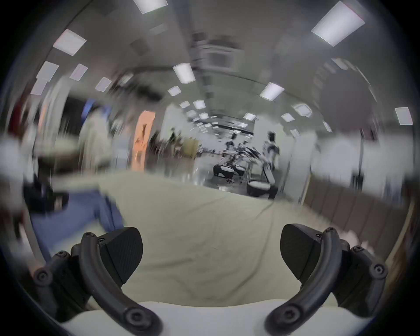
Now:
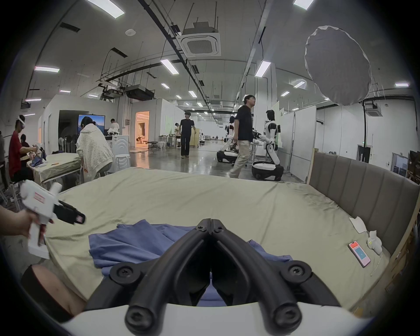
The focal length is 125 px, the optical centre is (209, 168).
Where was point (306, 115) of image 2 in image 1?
[306, 139]
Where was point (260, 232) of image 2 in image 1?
[259, 245]
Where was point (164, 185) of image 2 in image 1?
[165, 191]
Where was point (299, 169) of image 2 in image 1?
[293, 190]
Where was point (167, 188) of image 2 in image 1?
[169, 194]
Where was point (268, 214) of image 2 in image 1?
[265, 229]
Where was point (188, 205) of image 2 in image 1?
[191, 214]
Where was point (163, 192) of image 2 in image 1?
[165, 198]
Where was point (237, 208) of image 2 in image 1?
[236, 221]
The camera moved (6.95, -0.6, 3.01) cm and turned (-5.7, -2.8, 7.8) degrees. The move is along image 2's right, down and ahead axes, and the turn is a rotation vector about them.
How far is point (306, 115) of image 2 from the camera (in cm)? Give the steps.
Same point in image 1: (306, 139)
Lens distortion: too large to triangulate
Depth ≈ 218.0 cm
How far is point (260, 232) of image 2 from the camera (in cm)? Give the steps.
Same point in image 1: (259, 245)
Lens distortion: too large to triangulate
Depth ≈ 43.5 cm
